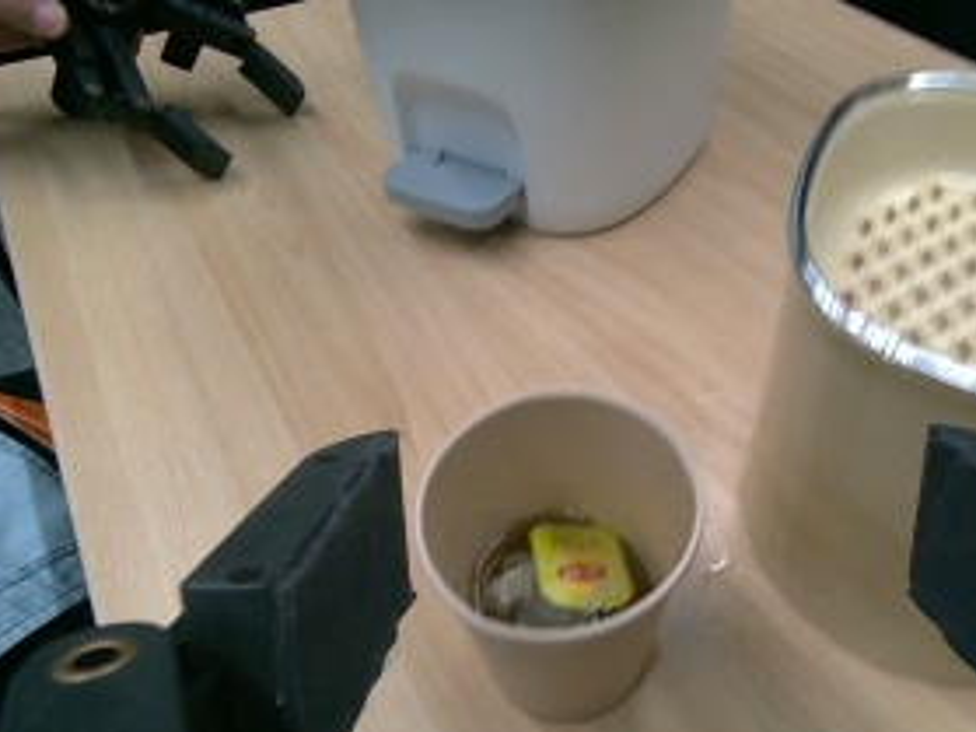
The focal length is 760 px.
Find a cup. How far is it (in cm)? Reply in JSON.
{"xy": [564, 446], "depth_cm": 22.5}
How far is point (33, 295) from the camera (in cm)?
36.5
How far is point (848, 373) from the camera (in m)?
0.18
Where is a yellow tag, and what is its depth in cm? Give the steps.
Position in the image: (585, 583)
Edge pixels: (536, 567), (624, 567)
Apparent size = 624 − 536 = 88 px
Physical size ≈ 2.7 cm
Distance from the camera = focal length × physical size ÷ apparent size = 760 × 2.7 ÷ 88 = 23.3 cm
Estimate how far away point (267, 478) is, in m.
0.29
